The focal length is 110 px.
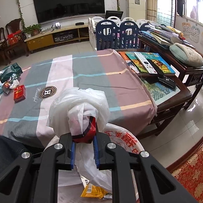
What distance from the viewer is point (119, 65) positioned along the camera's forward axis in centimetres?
54.6

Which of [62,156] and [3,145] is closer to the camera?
[62,156]

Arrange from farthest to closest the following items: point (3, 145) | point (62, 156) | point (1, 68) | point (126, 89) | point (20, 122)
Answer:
point (1, 68)
point (126, 89)
point (20, 122)
point (3, 145)
point (62, 156)

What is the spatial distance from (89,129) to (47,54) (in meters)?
2.264

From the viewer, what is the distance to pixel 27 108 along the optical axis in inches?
13.86

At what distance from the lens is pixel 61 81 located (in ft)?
1.512

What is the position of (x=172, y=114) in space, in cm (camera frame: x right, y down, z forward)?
(42.8, 8.1, 54.9)

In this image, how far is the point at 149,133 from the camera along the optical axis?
28.42 inches

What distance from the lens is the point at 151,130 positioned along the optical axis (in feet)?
2.491

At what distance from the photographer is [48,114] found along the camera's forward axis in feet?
1.117

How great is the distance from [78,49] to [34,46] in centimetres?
105.4

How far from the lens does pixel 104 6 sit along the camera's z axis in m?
1.907

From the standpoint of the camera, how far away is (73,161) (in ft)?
0.224

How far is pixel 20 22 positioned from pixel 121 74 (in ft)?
9.608

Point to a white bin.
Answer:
(72, 200)

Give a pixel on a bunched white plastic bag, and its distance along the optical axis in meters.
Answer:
(80, 105), 0.100 meters

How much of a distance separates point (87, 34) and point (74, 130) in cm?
254.5

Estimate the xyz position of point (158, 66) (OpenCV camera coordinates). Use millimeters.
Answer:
(320, -183, 516)

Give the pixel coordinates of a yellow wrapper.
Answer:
(95, 193)

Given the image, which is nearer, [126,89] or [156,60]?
[126,89]
